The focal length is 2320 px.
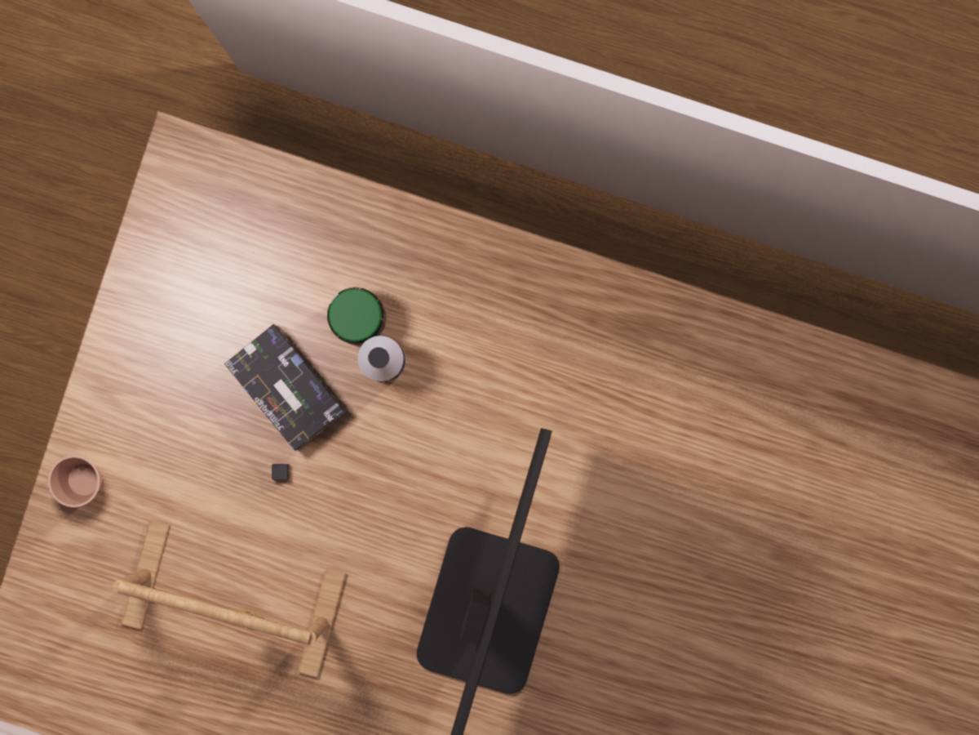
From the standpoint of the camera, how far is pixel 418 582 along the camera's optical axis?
345.0 centimetres

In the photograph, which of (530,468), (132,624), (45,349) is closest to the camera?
(530,468)

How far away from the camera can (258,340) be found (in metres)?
3.40

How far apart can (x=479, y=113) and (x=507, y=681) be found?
35.63 inches

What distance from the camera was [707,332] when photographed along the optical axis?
11.345 ft

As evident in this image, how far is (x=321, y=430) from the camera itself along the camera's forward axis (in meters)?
3.45

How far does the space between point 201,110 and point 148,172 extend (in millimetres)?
769

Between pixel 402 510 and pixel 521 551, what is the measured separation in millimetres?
187

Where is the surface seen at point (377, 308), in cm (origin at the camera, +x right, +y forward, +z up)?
(-16.2, 335.0, 8.5)

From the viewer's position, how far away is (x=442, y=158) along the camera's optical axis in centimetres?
421.0

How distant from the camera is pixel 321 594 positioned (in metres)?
3.44

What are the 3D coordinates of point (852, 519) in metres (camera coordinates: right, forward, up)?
(0.541, 3.452, -0.226)

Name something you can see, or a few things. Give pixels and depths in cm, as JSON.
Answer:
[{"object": "bottle", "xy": [382, 359], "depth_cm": 328.0}, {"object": "box", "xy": [285, 387], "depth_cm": 339.7}]

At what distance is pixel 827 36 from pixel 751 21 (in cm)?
14.0

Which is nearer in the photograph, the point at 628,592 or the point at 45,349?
the point at 628,592

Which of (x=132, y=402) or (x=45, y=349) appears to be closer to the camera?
(x=132, y=402)

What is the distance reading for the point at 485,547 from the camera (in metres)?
3.44

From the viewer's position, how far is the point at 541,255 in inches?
136.25
